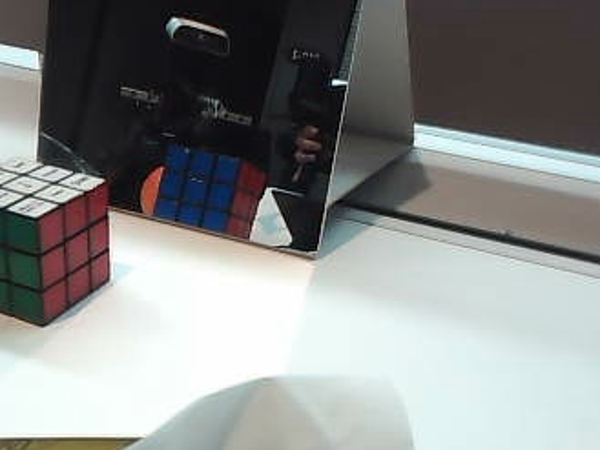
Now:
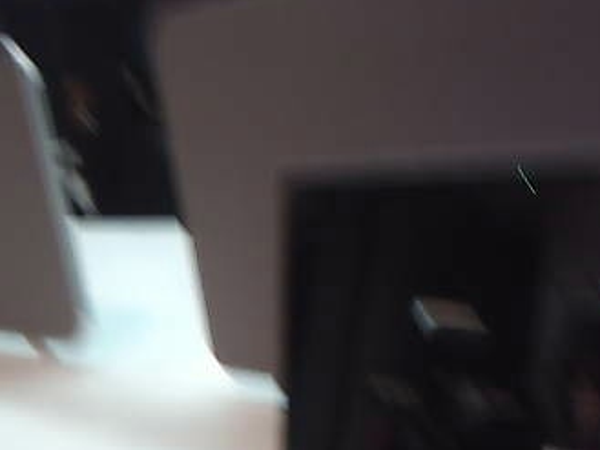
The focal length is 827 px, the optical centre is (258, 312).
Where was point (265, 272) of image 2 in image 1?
out of view
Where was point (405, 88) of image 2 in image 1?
out of view
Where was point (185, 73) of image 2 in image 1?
out of view
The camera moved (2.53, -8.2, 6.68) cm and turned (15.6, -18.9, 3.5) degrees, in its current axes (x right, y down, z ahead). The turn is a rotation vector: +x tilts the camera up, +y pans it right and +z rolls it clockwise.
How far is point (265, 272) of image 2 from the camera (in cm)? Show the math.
In image 1: out of view, so can't triangulate
Depth by eye ~ 71.2 cm
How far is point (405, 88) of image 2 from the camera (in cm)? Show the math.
In image 1: out of view, so can't triangulate
Depth by eye ~ 57.3 cm
